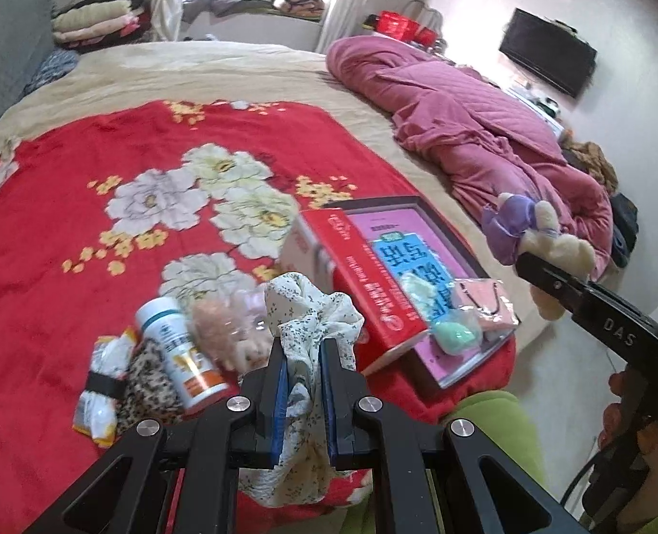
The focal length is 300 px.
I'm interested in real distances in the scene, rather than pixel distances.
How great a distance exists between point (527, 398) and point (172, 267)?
1297 millimetres

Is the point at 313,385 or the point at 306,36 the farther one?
the point at 306,36

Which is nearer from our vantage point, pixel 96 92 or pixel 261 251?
pixel 261 251

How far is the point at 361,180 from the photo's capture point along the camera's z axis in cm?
57.2

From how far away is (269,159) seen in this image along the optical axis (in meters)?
0.526

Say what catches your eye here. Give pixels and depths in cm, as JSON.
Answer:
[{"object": "red tissue box", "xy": [352, 272], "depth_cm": 28.8}, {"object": "red flowered blanket", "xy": [73, 210], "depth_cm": 31.5}, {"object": "white bottle", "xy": [179, 354], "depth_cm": 22.6}, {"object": "pink pouch", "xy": [486, 301], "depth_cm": 38.8}, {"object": "white flowered cloth", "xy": [309, 320], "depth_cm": 12.2}, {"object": "pink plush toy", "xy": [222, 330], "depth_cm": 23.7}]

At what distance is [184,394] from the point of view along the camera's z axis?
8.28 inches

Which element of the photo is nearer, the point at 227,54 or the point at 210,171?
the point at 210,171

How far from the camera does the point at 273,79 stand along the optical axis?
91.3cm

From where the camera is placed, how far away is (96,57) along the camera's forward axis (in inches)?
32.30

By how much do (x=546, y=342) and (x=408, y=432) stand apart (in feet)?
5.241

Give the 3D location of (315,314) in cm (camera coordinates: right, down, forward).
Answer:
(-0.6, 2.1, 12.7)

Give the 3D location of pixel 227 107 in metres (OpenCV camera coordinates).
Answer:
(-0.234, -0.383, 0.604)

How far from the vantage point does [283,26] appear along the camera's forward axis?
7.274 ft

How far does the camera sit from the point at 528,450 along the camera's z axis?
22.8 centimetres

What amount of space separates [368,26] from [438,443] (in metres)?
3.585

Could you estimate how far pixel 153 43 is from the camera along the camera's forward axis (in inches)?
41.38
